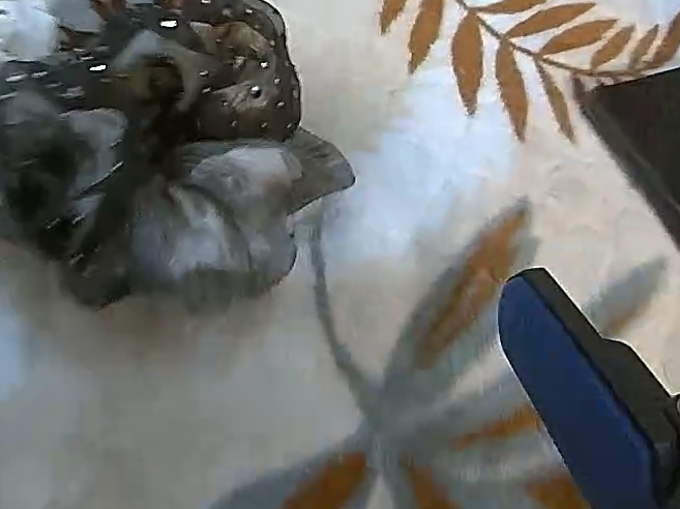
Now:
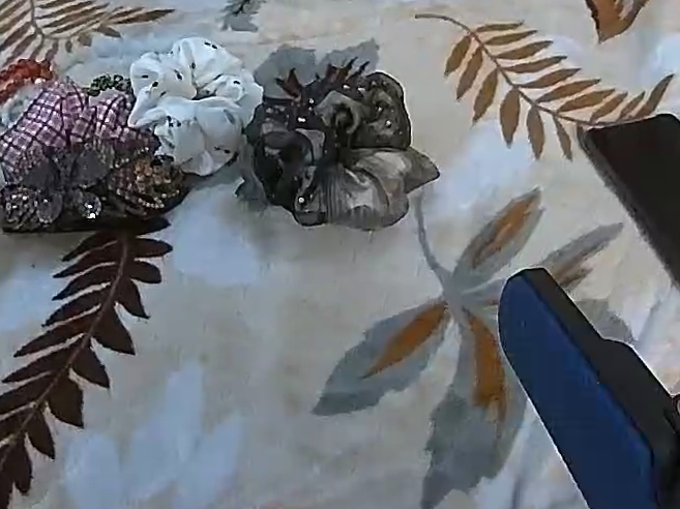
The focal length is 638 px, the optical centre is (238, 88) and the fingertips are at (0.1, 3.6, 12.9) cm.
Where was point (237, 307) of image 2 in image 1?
out of view
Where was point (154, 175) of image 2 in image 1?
out of view
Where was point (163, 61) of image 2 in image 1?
out of view
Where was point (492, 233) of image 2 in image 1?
[452, 293]
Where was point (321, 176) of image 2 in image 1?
[119, 207]
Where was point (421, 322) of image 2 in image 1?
[320, 490]
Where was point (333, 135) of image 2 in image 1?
[146, 117]
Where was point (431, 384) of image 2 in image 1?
out of view
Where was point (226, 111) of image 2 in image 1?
out of view
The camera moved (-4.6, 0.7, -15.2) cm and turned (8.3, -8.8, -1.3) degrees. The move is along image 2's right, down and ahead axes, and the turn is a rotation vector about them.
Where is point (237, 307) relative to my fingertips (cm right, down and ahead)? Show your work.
Match in image 1: out of view, so can't triangulate
Estimated depth ≈ 27.7 cm
Right of the camera ≈ -0.1 cm
Down from the camera ≈ 9.9 cm
From the fingertips = (right, down, depth) - fingertips = (-0.1, 9.9, 27.7) - (0.1, 3.6, 12.9) = (-0.2, 6.3, 14.8) cm
Between the fingers? no
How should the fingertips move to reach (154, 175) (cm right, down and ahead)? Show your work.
Match in image 1: out of view, so can't triangulate
Estimated depth ≈ 32.3 cm
Right of the camera = (x - centre x) * depth / focal length = (154 - 238) * 32.3 / 638 = -4.3 cm
Down from the camera = (y - centre y) * depth / focal length = (175 - 88) * 32.3 / 638 = 4.4 cm
From the fingertips = (right, down, depth) - fingertips = (-4.3, 4.4, 32.3) - (0.1, 3.6, 12.9) = (-4.4, 0.8, 19.4) cm
Between the fingers? no
